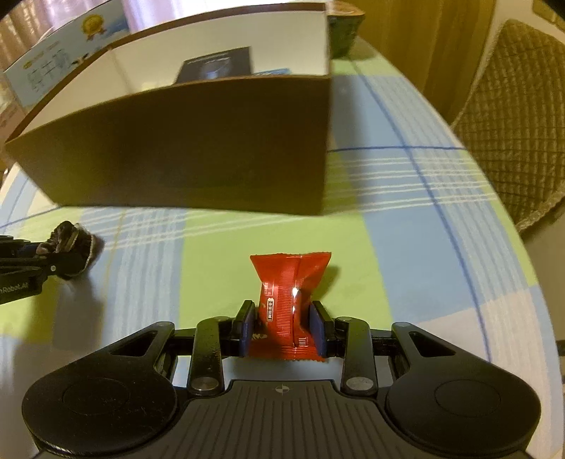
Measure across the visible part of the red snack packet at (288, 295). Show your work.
True size ≈ 5.7 cm
Edges: (285, 359), (290, 254)
Size in pixels = √((290 - 285)² + (359 - 254)²) = 105 px
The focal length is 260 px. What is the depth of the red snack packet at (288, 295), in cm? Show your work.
Distance from the camera = focal length × true size / size in pixels = 260 × 5.7 / 105 = 14.1 cm
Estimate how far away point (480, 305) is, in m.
0.160
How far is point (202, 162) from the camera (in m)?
0.168
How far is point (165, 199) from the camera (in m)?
0.214
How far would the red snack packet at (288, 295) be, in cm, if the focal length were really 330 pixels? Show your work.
Distance from the camera = focal length × true size / size in pixels = 330 × 5.7 / 105 = 17.9 cm
